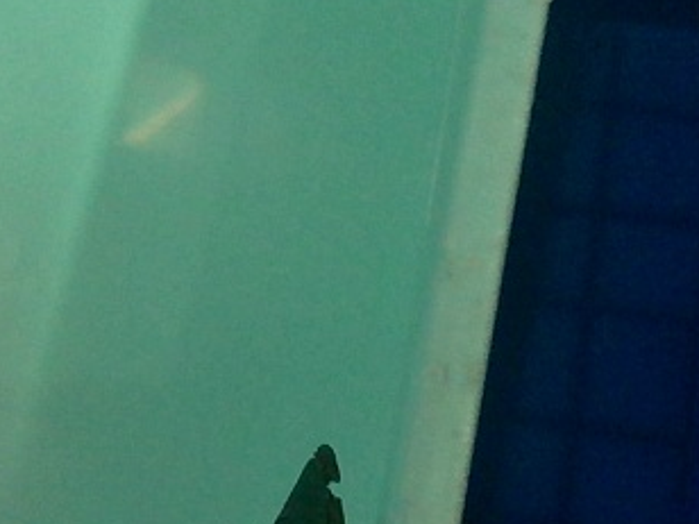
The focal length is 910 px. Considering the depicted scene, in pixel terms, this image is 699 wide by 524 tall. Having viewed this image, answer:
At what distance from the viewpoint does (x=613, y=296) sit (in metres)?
0.25

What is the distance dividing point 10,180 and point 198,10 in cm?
4.6

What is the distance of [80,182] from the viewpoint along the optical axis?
162mm

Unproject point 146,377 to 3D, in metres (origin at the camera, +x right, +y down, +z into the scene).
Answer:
(-0.035, 0.020, 0.154)

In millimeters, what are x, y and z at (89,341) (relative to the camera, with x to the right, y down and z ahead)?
(-45, 14, 156)

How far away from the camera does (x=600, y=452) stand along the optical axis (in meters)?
0.24

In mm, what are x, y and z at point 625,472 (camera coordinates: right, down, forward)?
(71, 55, 239)

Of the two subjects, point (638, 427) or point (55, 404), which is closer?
point (55, 404)

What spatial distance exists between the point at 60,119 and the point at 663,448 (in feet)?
0.56

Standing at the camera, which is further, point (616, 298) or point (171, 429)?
point (616, 298)

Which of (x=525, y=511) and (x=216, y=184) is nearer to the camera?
(x=216, y=184)

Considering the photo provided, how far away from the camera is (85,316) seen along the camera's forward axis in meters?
0.16

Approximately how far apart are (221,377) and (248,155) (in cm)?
3.9

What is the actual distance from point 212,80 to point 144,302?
1.64 inches

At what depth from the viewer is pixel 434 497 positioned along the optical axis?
0.251ft

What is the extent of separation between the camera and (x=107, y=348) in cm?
15.6

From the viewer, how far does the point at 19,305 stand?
15.8 cm

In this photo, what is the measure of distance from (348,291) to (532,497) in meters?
0.11

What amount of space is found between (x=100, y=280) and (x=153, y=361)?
18 mm

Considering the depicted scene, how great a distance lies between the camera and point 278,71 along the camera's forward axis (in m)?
0.16

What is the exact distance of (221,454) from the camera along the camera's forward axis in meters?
0.15
